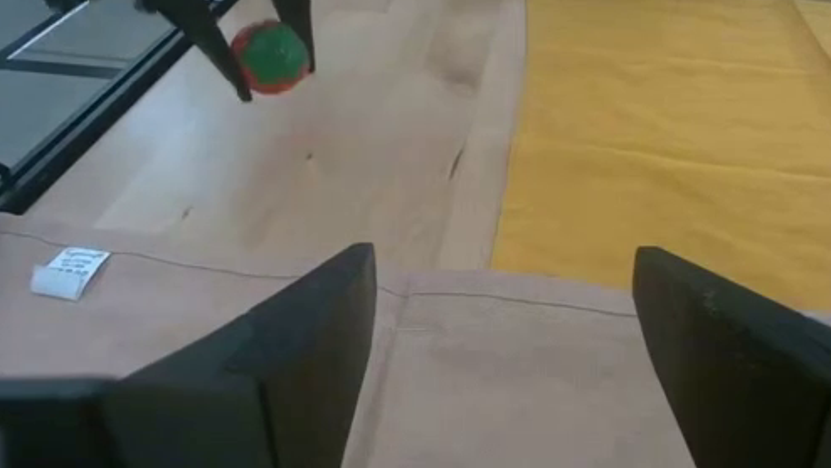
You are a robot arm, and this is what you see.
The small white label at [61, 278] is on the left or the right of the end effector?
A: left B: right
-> A
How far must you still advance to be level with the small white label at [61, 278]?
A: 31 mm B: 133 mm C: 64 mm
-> B
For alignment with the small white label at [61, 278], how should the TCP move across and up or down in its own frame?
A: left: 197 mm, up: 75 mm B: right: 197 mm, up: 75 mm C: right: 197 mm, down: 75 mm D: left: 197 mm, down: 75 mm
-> D
